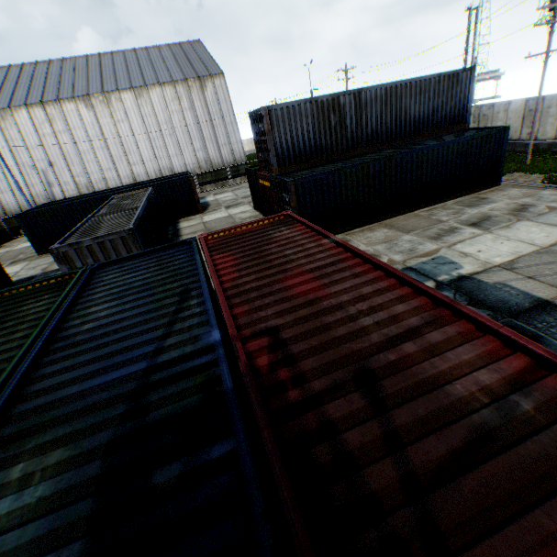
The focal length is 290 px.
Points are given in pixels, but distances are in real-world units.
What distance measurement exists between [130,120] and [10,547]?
3823 cm

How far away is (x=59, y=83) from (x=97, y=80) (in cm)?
410

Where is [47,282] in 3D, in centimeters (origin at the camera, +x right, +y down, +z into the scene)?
(-533, 9, 681)

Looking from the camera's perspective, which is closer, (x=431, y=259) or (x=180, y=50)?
(x=431, y=259)

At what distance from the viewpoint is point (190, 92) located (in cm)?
3311

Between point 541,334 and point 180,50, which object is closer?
point 541,334

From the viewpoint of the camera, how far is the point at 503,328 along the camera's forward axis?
2.83m

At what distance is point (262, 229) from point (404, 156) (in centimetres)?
1002

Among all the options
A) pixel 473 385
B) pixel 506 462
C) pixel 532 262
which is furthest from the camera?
pixel 532 262

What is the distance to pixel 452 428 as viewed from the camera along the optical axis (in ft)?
7.14

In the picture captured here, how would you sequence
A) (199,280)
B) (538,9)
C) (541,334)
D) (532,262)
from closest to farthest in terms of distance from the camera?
(199,280)
(541,334)
(532,262)
(538,9)

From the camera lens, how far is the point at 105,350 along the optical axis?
395cm

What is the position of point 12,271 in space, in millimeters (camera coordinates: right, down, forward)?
(-17362, -456, 19295)

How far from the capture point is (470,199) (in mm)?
15157

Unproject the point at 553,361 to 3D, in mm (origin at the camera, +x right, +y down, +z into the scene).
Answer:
(2274, 685, 2402)

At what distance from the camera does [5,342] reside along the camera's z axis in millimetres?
4712

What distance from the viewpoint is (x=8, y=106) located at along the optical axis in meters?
29.4

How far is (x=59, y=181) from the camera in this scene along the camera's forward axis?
31.3 meters

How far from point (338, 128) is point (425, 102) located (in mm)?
5312

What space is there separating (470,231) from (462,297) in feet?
16.6

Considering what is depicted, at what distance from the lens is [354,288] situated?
4205 millimetres

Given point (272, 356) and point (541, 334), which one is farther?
point (541, 334)

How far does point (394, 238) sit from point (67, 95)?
120 ft
